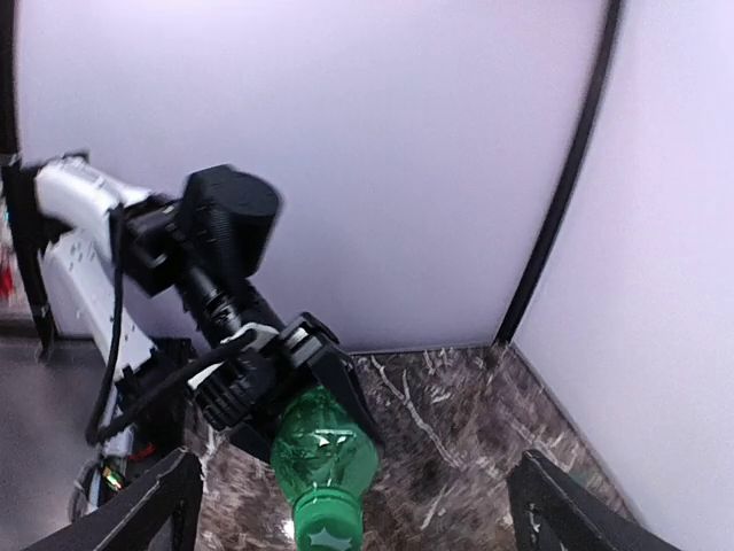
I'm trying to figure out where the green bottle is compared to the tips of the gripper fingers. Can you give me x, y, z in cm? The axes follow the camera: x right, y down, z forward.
(-1.6, 4.2, 9.3)
